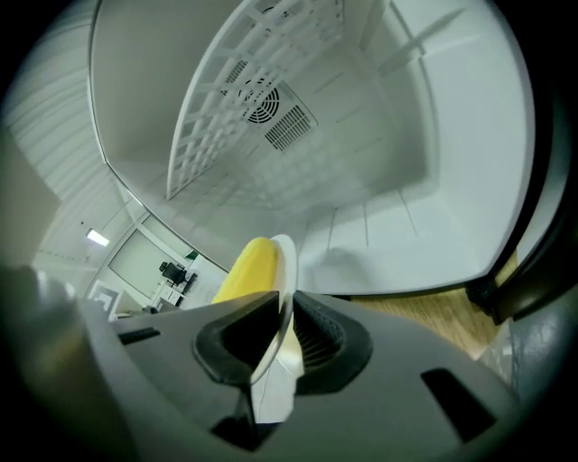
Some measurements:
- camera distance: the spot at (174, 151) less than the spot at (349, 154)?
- yes
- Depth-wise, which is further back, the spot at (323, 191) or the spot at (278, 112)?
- I'd go with the spot at (323, 191).
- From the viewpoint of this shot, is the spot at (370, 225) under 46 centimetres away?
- yes
